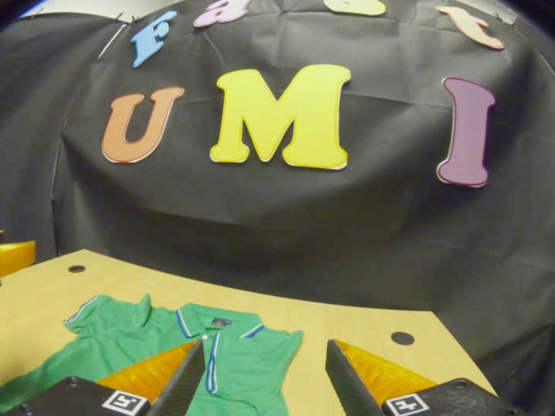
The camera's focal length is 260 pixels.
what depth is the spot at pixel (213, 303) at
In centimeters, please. 51.9 cm.
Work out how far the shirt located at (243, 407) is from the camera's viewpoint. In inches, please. I'd estimate 8.7 in.
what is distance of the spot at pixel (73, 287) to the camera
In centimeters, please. Roughly 43.9 cm from the viewpoint.
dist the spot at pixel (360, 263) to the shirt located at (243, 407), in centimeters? Straight line: 45.5 cm.
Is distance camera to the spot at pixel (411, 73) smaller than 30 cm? no
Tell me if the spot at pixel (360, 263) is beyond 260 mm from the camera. yes
